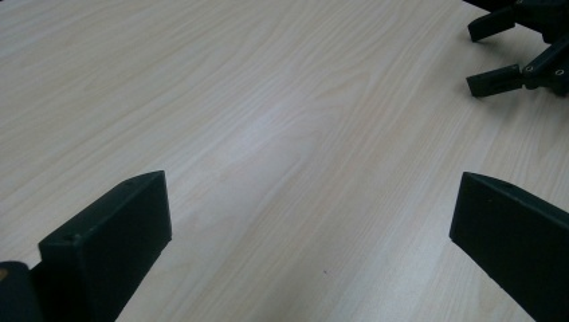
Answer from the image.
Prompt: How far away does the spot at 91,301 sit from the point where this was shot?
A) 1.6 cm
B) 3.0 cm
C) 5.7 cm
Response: C

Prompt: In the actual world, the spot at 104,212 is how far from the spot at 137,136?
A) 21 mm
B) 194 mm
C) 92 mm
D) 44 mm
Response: B

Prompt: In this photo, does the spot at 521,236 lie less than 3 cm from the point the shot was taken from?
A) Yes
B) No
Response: B

